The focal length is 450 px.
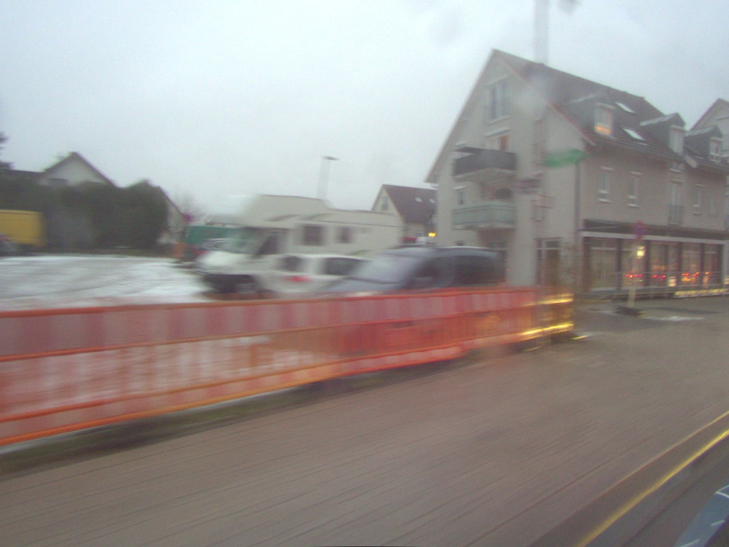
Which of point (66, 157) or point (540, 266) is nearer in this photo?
point (540, 266)

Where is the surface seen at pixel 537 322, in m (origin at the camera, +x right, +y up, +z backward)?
(3.14, -0.85, -8.19)

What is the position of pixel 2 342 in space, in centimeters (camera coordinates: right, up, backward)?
(-247, -45, -311)

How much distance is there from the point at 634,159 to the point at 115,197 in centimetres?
2955

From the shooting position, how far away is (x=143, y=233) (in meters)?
28.7

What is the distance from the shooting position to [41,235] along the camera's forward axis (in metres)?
24.9

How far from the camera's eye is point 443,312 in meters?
6.26

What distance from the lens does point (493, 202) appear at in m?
23.2

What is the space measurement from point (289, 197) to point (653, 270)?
65.6ft

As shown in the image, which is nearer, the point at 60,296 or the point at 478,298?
the point at 478,298

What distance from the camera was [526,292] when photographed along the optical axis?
829 centimetres

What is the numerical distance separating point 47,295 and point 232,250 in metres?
4.48

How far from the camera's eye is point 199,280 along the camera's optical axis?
12.7 m

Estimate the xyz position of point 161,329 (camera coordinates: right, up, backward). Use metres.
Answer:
(-1.69, -0.45, -3.80)

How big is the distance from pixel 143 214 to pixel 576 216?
2464 centimetres

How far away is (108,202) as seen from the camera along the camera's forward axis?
1092 inches

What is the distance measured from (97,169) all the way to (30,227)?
2178 cm

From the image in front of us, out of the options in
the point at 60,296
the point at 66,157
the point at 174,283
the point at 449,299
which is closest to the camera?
the point at 449,299

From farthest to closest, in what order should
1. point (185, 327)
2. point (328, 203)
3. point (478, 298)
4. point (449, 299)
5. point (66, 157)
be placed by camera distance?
point (66, 157), point (328, 203), point (478, 298), point (449, 299), point (185, 327)

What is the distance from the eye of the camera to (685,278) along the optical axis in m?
22.1

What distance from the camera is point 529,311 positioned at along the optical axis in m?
8.24

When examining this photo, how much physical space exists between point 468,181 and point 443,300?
2256cm

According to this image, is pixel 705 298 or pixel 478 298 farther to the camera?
pixel 705 298
